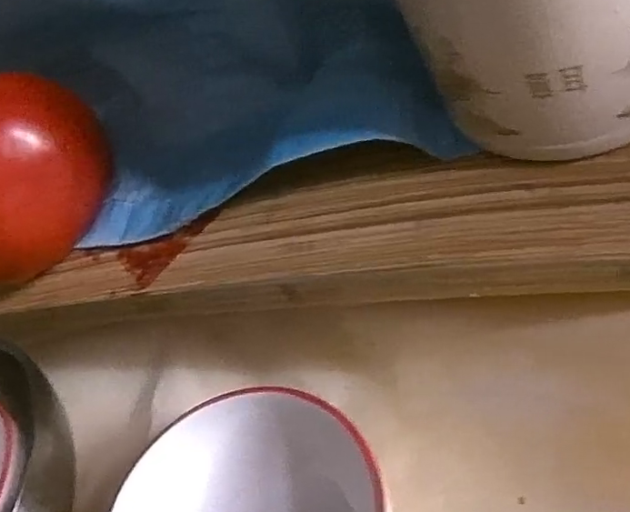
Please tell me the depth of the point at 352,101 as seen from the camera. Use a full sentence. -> From the viewpoint of this photo, the point at 352,101 is 17.6 cm away.
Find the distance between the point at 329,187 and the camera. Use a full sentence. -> Relative to the camera, the point at 329,187 sits at a depth of 18.1 cm.
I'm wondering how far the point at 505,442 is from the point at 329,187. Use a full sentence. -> distance from the point at 329,187 to the point at 505,442 is roughly 8.4 cm
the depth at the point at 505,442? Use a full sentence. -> The estimated depth of the point at 505,442 from the camera is 17.4 cm.
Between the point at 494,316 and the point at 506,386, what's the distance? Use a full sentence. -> The point at 494,316 and the point at 506,386 are 2.0 cm apart.
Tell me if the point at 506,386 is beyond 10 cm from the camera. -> Yes.
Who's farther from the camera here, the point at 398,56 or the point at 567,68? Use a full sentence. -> Given the point at 398,56 and the point at 567,68, the farther one from the lens is the point at 398,56.
